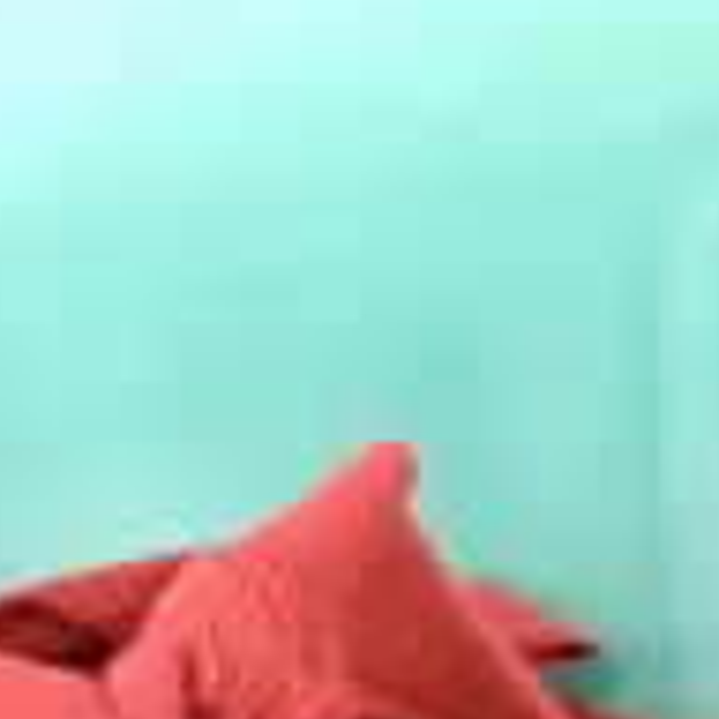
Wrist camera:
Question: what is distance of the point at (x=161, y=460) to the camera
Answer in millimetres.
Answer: 496

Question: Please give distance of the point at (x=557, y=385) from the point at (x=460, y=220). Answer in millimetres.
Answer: 58

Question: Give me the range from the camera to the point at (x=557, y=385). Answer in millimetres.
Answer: 476

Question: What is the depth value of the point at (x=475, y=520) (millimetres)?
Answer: 469

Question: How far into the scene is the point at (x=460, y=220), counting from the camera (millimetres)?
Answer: 501

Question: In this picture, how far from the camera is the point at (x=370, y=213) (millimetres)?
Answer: 508

